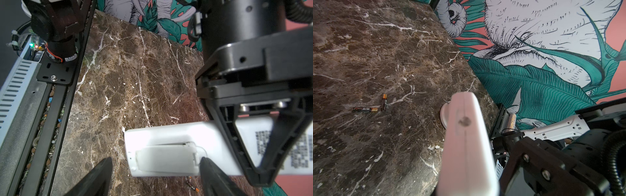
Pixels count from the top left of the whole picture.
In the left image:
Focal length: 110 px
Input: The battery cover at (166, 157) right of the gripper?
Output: yes
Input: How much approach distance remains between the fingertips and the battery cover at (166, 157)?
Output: ~0.4 inches
